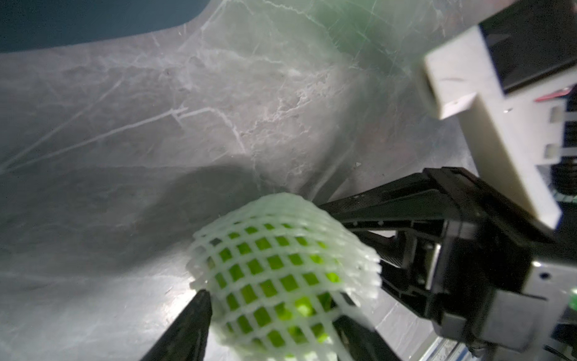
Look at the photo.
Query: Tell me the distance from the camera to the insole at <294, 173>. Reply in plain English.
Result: The camera can't see the insole from here.
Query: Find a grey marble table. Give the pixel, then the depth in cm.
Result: <180, 123>, 12.0 centimetres
